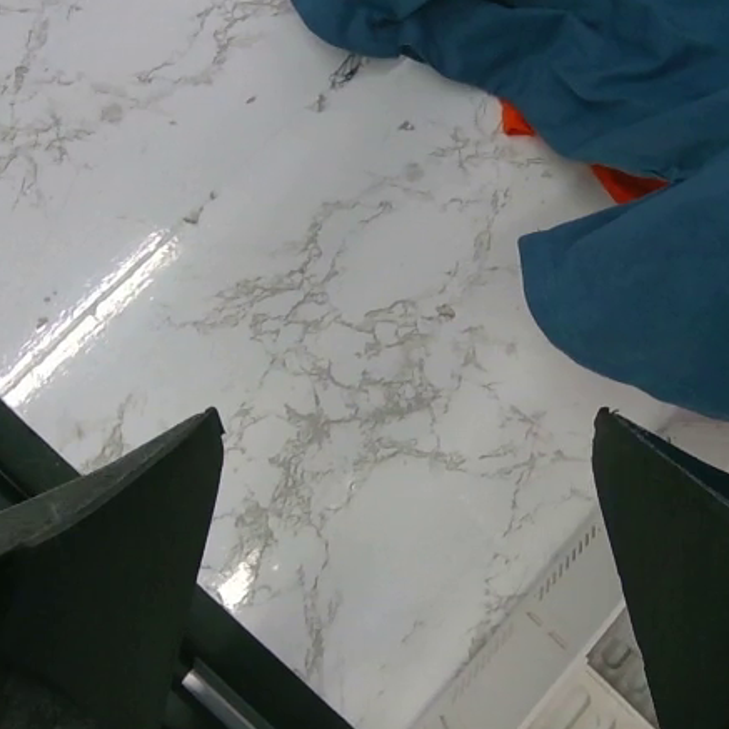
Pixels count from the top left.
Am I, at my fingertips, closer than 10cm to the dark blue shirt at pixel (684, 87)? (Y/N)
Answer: N
